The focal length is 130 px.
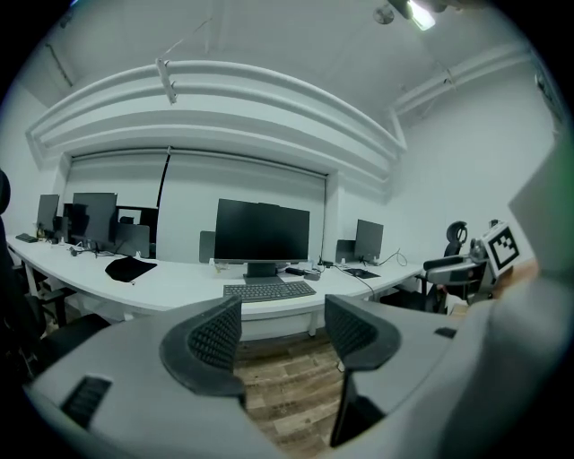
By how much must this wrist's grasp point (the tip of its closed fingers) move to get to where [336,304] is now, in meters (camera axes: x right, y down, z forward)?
(0.024, -0.005, -0.032)

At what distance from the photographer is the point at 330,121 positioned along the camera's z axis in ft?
3.204

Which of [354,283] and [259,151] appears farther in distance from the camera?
[259,151]

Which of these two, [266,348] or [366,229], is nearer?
[266,348]

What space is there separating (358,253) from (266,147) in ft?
4.466

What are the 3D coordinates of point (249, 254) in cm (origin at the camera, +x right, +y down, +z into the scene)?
(-19.6, 13.4, 70.2)

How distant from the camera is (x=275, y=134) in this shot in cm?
118.3

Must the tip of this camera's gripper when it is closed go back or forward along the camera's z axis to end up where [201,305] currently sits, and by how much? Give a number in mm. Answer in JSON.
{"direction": "back", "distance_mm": 47}

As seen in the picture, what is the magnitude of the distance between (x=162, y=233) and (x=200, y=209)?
1.443 feet

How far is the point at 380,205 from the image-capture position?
1.774 metres

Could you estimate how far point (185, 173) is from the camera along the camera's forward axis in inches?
42.53

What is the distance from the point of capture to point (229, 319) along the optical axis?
0.071 m

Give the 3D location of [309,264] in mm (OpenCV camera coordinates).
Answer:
(181, 282, 1033)

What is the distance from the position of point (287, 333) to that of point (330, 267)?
85.8 centimetres

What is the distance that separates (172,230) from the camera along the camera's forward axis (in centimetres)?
104.6

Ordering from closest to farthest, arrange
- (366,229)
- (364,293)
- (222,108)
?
(364,293) < (222,108) < (366,229)

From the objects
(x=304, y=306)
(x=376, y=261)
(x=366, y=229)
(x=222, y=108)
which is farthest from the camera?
(x=376, y=261)

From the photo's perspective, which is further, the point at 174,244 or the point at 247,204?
the point at 174,244

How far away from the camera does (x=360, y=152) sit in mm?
1448

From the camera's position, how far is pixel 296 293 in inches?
23.10

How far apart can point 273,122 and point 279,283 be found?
1322mm

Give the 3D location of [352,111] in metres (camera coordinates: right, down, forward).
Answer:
(0.529, -0.954, 0.830)

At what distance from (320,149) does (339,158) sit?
11.30 inches

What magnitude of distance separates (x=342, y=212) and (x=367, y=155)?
0.892 meters

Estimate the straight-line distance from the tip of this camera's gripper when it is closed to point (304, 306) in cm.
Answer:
50.9

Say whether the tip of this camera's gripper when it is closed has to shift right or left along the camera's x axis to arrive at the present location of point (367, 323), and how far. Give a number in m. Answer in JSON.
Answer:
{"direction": "right", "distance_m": 0.030}

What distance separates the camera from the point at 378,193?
69.59 inches
